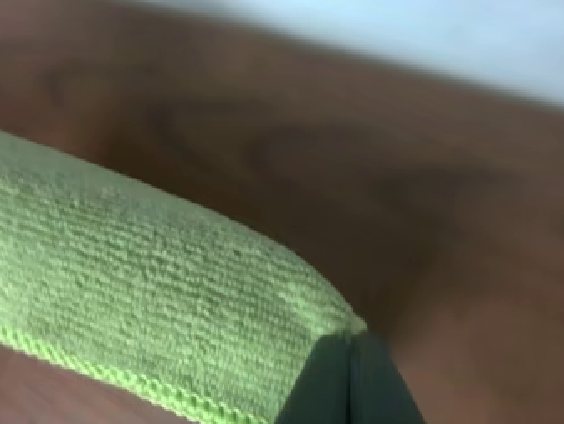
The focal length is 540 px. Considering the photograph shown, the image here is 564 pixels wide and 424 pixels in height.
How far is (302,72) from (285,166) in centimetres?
8.6

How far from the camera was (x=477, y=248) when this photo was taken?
35.7 centimetres

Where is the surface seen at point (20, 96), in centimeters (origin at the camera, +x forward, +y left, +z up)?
(48.8, 22.4, 10.1)

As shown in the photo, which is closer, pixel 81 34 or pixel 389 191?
pixel 389 191

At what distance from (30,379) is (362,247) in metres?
0.241

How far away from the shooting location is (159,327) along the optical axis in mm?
131

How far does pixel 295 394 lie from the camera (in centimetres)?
7.6

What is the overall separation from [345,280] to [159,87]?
229 millimetres

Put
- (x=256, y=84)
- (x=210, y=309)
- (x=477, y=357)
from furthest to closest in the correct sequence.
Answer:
(x=256, y=84), (x=477, y=357), (x=210, y=309)

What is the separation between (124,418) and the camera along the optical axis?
37.0 cm

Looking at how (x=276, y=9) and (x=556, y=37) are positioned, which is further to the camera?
(x=276, y=9)

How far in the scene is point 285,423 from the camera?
69 millimetres

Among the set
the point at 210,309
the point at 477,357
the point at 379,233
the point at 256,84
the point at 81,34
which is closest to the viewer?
the point at 210,309

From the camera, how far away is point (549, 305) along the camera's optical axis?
334 millimetres

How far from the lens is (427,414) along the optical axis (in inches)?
13.01

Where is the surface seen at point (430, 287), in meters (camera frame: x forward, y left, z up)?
(0.355, -0.099, -0.050)

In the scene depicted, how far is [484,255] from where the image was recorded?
35.5 centimetres

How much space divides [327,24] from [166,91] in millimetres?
145

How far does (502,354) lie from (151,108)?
0.325m

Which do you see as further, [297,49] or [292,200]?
[297,49]

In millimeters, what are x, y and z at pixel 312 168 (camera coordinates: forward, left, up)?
(405, -23, 33)

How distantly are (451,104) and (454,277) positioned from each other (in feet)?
0.442

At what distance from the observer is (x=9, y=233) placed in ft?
0.473
